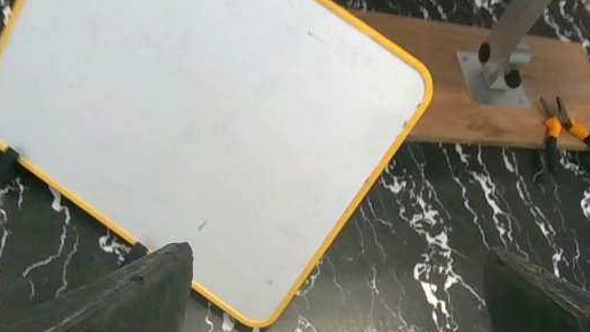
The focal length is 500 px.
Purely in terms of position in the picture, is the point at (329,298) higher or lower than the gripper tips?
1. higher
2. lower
2
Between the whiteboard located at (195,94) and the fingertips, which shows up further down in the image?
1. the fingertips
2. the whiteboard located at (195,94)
1
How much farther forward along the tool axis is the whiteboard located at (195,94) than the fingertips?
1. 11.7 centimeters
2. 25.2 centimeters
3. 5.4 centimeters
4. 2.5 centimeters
2
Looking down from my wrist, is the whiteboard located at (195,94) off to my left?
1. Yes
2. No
1
